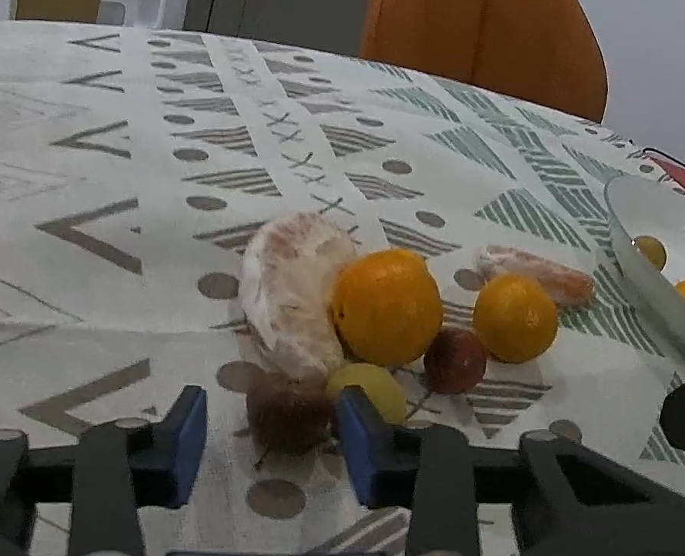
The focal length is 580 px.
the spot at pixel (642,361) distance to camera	10.8 in
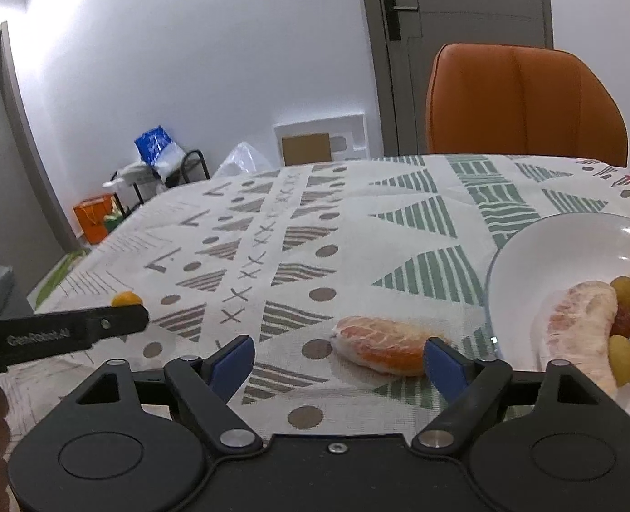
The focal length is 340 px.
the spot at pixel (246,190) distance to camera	16.9 in
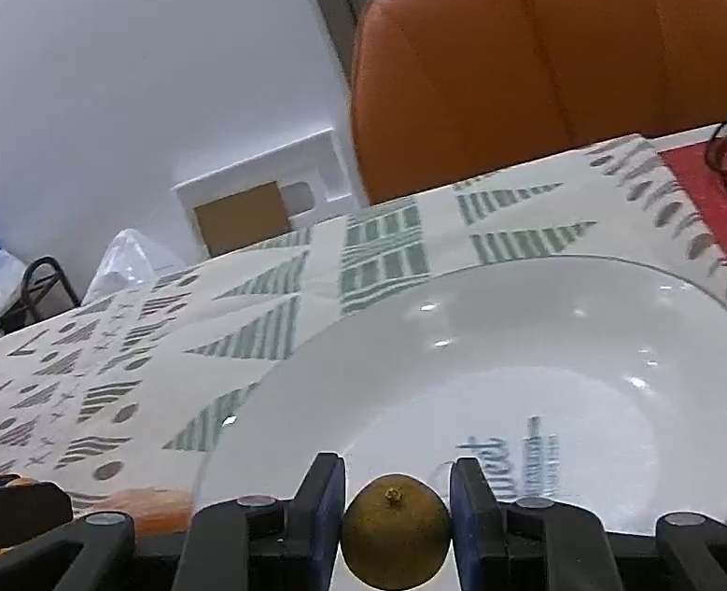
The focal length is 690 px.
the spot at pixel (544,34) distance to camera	28.8 in
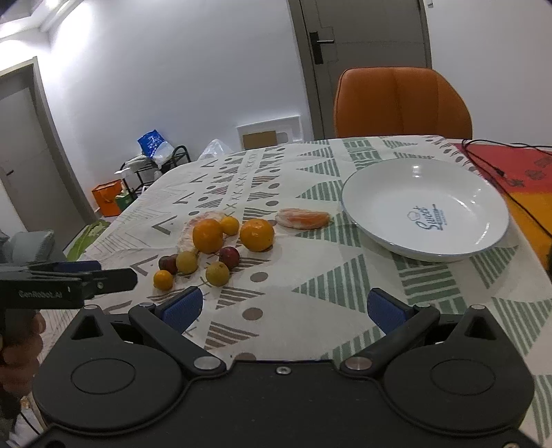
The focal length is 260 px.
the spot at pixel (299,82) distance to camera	59.6 in
